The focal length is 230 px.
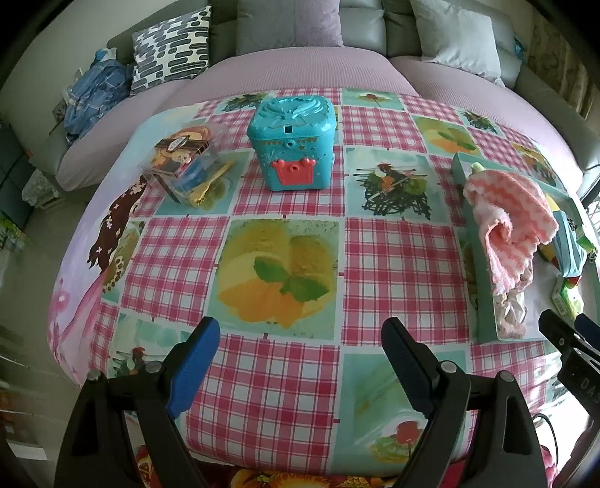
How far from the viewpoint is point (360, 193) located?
24.1cm

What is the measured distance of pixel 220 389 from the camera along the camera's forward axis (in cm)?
16.3

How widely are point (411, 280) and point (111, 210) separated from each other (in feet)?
1.378

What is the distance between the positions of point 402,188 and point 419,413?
0.231m

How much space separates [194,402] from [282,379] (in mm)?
84

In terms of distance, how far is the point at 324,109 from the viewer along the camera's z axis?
0.603 ft

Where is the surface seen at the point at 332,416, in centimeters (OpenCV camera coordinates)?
(2.6, 12.1, 14.6)

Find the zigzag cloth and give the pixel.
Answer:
(510,222)

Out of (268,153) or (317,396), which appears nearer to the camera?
(317,396)

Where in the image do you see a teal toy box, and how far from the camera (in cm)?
(294, 149), 19.3 cm

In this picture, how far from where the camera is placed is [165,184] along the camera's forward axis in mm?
241

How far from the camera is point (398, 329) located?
0.313 feet

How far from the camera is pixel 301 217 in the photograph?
23.3 centimetres

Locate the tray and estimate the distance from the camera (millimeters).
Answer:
[483, 300], 160 millimeters

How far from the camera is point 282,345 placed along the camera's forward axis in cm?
17.9

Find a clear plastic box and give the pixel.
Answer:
(187, 173)

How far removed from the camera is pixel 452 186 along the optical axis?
235mm

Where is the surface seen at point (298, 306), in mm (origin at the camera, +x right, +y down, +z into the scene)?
(-1, 40, 193)

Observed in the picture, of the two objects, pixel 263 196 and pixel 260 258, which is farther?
pixel 263 196

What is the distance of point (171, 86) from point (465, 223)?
3.383 ft

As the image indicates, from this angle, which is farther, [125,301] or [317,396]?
[125,301]
